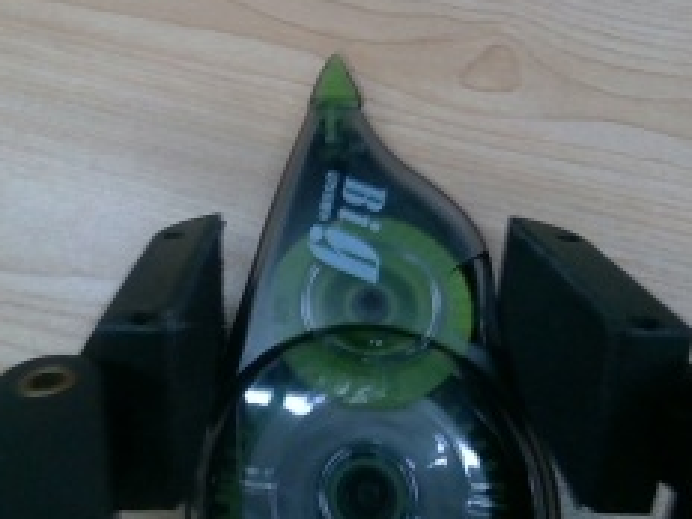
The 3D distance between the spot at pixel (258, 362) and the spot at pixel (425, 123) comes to 2.7 inches.
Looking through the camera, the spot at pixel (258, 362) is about 3.2 inches away.
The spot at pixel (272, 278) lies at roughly 3.4 inches from the camera.
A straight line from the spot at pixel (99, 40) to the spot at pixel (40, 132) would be 1.0 inches long.
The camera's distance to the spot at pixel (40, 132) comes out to 4.9 inches.
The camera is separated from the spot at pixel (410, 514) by 3.0 inches.
